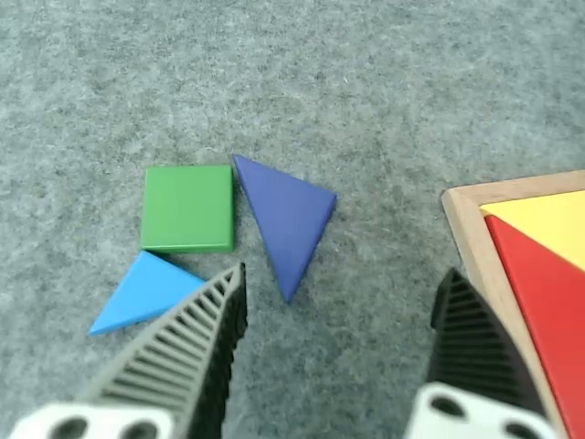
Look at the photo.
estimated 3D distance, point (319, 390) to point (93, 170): 13 cm.
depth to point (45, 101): 19 cm.
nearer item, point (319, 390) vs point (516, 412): Point (516, 412).
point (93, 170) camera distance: 18 cm.
